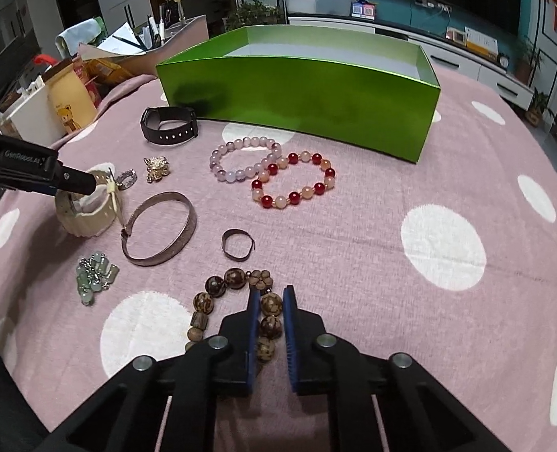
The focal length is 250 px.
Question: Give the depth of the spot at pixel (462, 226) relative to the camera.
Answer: Roughly 0.147 metres.

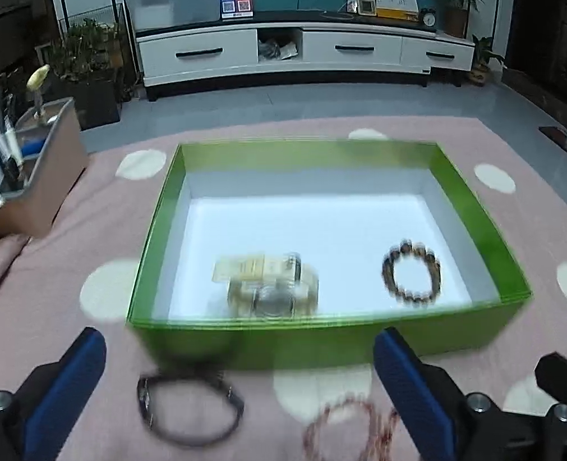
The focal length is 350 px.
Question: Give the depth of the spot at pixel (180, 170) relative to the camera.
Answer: Roughly 0.320 metres.

